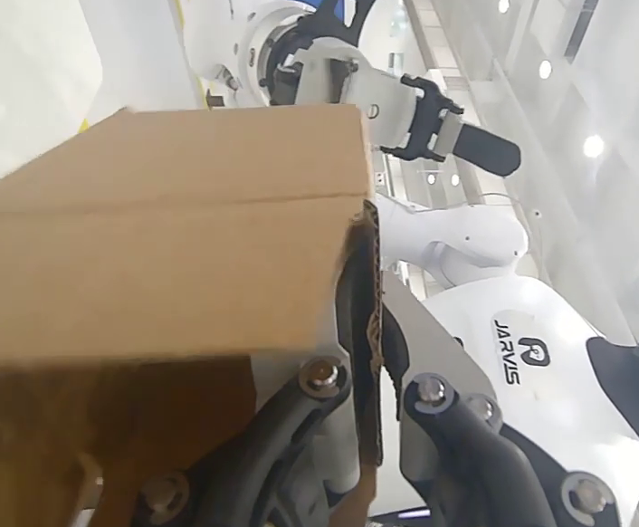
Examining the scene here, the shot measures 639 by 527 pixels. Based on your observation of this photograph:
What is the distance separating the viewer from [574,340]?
1.393 feet

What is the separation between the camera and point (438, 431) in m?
0.08

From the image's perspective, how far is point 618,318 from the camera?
13.055 ft

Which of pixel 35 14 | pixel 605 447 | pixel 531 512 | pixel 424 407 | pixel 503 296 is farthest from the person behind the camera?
pixel 35 14

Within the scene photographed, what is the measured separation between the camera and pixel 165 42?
263.0cm

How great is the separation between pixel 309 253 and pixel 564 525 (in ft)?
0.20

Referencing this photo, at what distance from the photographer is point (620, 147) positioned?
3.99 meters

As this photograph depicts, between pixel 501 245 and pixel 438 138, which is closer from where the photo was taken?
pixel 438 138

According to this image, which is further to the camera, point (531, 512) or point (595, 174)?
point (595, 174)

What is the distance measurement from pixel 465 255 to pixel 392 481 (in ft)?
1.02

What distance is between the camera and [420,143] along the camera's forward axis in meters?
0.27

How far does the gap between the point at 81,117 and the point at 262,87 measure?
41.9 centimetres

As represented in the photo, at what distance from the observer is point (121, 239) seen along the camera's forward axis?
89mm

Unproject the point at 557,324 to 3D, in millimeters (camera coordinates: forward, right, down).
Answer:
(430, 251, 65)

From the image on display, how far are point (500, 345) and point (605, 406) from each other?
125mm

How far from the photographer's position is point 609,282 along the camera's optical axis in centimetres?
414.1

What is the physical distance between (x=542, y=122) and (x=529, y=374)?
5.71m

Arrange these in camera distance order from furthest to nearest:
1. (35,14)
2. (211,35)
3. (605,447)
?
1. (35,14)
2. (605,447)
3. (211,35)

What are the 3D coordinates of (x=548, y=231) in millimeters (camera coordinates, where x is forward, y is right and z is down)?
(4946, 2756, -397)

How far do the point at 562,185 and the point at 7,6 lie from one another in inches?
213.39

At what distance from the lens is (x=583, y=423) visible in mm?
375

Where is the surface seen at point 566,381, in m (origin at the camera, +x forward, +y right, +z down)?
(0.387, 0.237, 0.114)

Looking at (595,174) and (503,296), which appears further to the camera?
(595,174)
